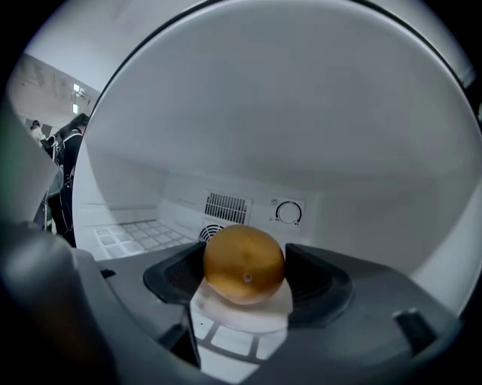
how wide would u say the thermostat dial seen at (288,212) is 4.6 cm
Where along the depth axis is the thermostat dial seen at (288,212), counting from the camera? 19.0 cm
